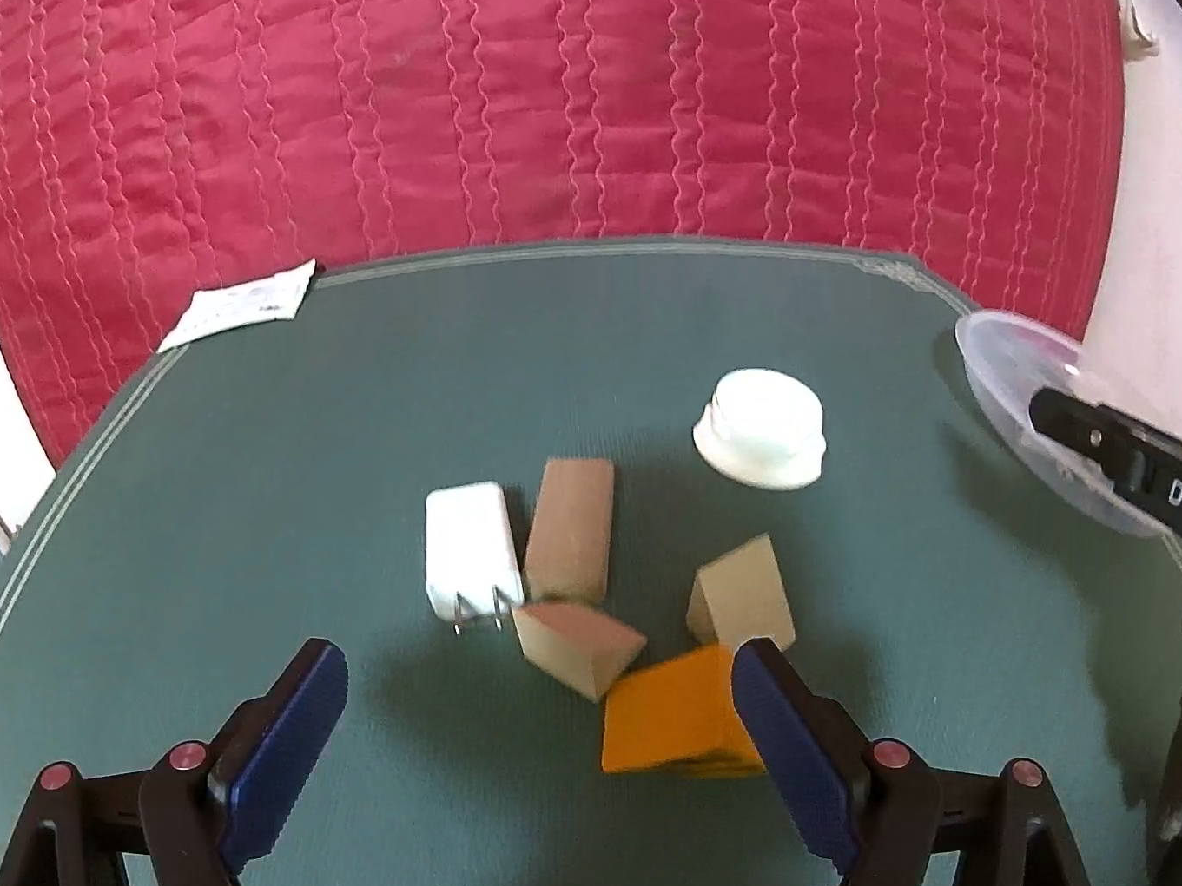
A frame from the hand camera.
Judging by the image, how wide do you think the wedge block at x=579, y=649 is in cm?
2.4cm wide.
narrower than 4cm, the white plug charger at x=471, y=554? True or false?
true
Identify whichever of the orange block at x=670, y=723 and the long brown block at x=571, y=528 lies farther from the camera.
Looks like the long brown block.
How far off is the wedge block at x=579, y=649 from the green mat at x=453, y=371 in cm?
I'd say 20.1cm.
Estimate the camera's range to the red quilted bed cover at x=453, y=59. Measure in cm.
Roughly 35.2cm.
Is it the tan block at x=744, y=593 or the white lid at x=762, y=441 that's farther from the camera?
The white lid sits farther back.
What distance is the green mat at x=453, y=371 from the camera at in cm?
Its depth is about 29.7cm.
